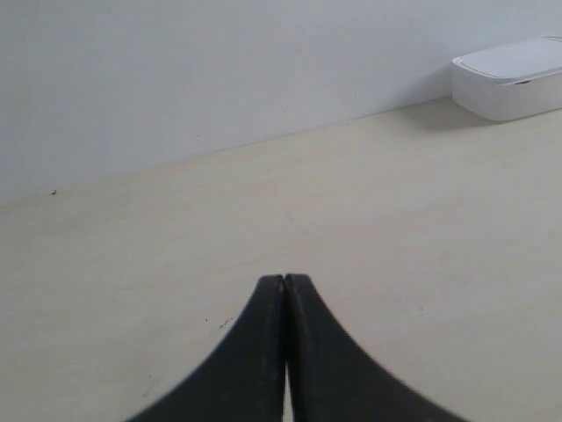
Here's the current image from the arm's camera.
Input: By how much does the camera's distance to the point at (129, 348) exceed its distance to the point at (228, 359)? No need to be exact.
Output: around 0.29 metres
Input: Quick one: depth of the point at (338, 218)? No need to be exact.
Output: around 0.47 metres
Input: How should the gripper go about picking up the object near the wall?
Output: Approach it slowly and grip it gently by its sides, taking care not to hit the wall.
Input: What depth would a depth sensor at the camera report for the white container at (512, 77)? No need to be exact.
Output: around 0.57 metres
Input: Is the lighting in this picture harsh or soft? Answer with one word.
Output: Soft
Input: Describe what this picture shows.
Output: A dark gripper points out over a mostly empty pale surface, with a white box-like container at the far right against a plain wall.
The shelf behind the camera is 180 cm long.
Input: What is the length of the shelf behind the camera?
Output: The shelf behind the camera is 180 cm long.
